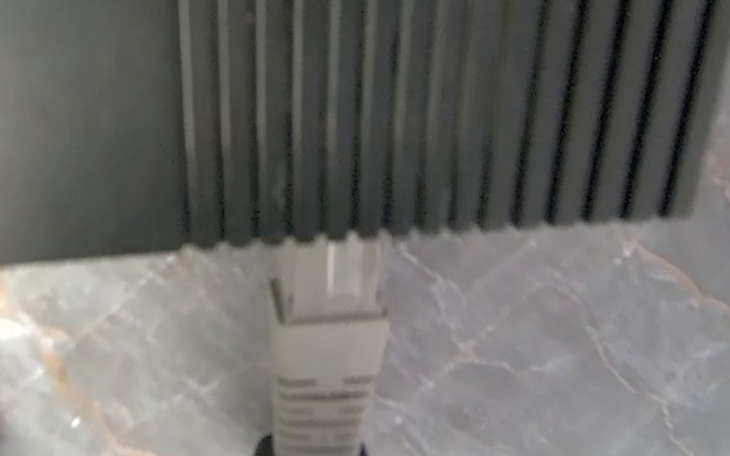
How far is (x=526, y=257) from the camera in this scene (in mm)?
101

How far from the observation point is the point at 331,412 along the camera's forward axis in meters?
0.080

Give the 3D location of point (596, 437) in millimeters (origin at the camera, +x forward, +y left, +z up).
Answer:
(125, -40, -34)

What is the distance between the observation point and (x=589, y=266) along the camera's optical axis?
0.346ft

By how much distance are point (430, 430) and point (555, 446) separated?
0.082ft

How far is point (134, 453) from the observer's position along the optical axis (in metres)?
0.099

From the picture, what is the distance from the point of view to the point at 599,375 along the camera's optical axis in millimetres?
117

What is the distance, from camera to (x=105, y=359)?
9.0 centimetres

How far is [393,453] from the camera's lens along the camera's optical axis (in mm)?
113

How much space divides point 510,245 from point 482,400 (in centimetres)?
2.8

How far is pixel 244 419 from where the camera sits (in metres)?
0.102

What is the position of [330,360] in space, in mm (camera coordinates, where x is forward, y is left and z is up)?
(75, 4, -14)

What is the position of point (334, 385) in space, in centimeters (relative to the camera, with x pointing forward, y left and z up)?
(7.7, 0.4, -1.7)

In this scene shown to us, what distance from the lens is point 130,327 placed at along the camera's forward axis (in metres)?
0.089
